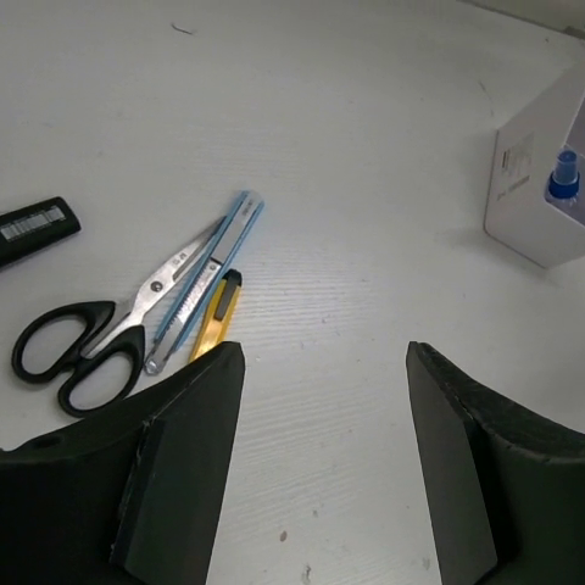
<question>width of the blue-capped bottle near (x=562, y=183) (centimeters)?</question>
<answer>Approx. 2.4 centimeters.</answer>
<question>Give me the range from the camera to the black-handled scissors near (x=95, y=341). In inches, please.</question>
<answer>Approx. 10.7 inches.</answer>
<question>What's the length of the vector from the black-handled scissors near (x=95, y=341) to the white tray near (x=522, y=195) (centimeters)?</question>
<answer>Approx. 35.0 centimeters.</answer>
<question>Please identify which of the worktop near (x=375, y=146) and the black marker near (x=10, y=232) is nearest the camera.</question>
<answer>The black marker.</answer>
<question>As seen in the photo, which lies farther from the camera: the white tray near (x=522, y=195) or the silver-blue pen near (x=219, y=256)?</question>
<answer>The white tray.</answer>
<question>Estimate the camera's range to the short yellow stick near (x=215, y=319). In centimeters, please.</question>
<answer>Approx. 30.4 centimeters.</answer>
